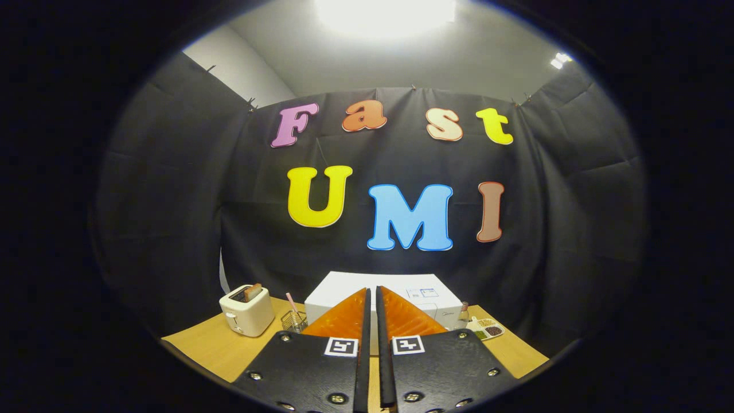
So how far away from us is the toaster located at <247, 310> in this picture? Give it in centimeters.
About 40.2 cm.
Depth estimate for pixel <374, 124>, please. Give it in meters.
Pixel <374, 124> sits about 0.814 m away.
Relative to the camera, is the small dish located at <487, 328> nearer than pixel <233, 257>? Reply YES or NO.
YES
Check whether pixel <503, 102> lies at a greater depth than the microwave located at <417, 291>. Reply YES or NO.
YES
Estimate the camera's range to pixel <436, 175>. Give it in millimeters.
Depth: 743 mm.
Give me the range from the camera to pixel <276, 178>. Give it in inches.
32.1 in or so.
